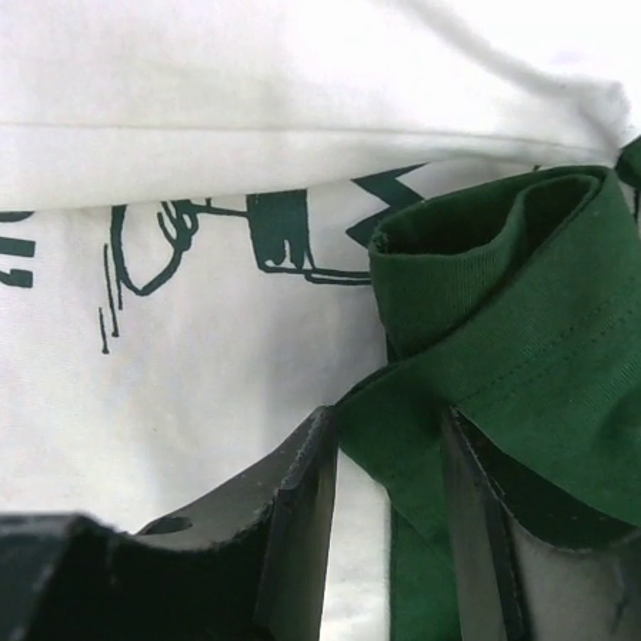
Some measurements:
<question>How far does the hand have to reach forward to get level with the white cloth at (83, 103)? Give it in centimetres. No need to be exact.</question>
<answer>5</answer>
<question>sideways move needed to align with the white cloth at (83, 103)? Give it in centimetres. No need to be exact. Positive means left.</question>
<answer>7</answer>
